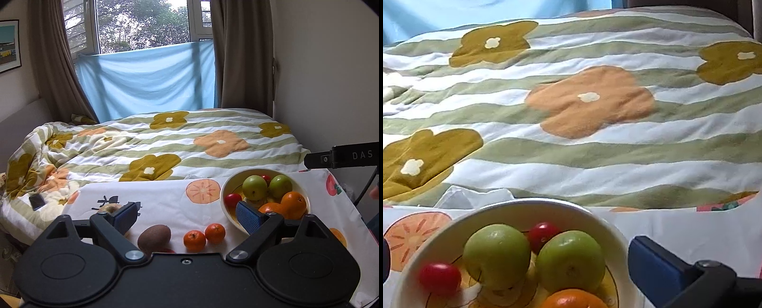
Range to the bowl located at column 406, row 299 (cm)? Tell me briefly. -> It's about 29.8 centimetres away.
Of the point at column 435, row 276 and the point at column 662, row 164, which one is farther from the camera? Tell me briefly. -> The point at column 662, row 164 is farther.
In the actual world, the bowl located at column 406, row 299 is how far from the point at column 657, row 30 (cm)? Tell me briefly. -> approx 102.0 centimetres
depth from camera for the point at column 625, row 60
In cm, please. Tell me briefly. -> It's 100.9 centimetres away.
